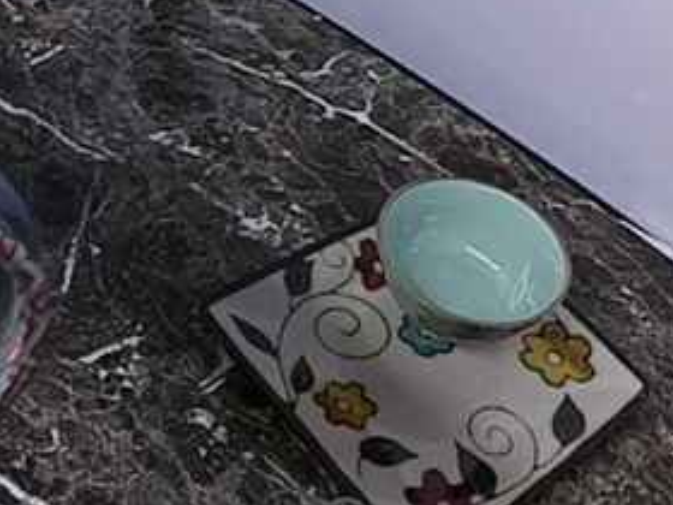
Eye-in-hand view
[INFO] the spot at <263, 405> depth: 0.464 meters
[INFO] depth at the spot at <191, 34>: 0.724 meters
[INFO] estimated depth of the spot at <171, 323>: 0.494 meters
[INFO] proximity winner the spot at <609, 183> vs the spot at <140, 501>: the spot at <140, 501>
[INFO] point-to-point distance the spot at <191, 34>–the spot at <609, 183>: 0.393 meters
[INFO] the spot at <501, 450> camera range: 0.457 meters
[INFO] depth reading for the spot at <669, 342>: 0.557 meters
